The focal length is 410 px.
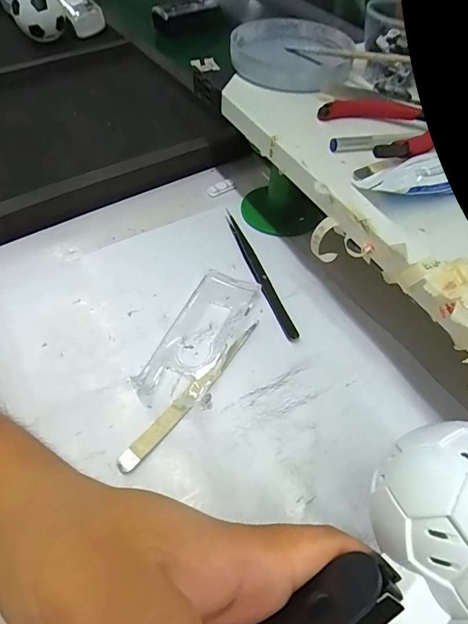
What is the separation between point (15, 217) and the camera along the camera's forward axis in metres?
0.327

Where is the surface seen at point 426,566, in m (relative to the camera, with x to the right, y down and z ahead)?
(0.060, 0.079, 0.129)

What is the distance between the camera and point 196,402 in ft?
0.840

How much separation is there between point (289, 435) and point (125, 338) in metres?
0.128

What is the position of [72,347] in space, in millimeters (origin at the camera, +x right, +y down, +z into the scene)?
(-109, 24, 280)

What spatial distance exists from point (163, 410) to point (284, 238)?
175 mm

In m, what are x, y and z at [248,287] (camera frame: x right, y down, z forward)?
(0.010, -0.018, 0.306)

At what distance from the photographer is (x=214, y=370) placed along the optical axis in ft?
0.882

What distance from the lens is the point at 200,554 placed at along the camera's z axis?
0.402ft

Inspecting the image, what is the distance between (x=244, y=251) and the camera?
33.1 cm

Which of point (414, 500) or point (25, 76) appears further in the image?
point (25, 76)

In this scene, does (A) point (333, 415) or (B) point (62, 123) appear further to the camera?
(B) point (62, 123)

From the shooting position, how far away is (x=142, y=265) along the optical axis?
32.3 cm

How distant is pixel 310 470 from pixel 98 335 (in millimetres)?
163

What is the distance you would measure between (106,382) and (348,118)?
0.816ft

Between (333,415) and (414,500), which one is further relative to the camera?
(333,415)

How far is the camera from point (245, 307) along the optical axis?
296 mm

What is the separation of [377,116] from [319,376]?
0.630ft

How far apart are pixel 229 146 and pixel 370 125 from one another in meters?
0.150

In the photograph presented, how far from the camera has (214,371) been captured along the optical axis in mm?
268

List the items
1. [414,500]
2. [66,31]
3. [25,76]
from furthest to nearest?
1. [66,31]
2. [25,76]
3. [414,500]

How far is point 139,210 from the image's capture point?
1.222 ft

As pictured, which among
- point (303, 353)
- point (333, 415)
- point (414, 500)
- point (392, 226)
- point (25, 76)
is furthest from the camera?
point (25, 76)
